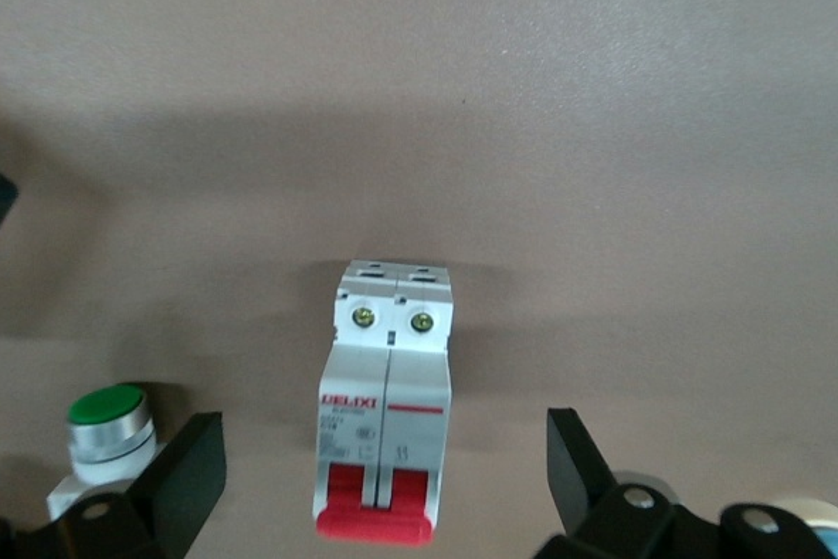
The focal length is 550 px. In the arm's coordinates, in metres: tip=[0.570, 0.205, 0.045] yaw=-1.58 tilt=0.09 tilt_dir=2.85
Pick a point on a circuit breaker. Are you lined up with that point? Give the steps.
Circuit breaker: at (384, 395)
Where the gripper would land: (385, 420)
Gap right in the image: about 0.001 m
Gap up in the image: about 0.015 m
Image right, in the arm's axes = (cos(yaw), sin(yaw)) = (cos(-1.58), sin(-1.58)) = (-0.009, -1.000)
Image up, in the arm's axes = (-sin(yaw), cos(yaw)) = (1.000, -0.009)
Move = gap right * image right + gap up * image up = 0.001 * (-0.009, -1.000) + 0.015 * (1.000, -0.009) = (0.015, -0.001) m
New position = tip + move = (0.570, 0.205) + (0.015, -0.001) = (0.585, 0.204) m
Distance to move = sqrt(0.015^2 + (-0.001)^2) = 0.015 m
Lined up (within 0.02 m)? 0.015 < 0.02, so yes
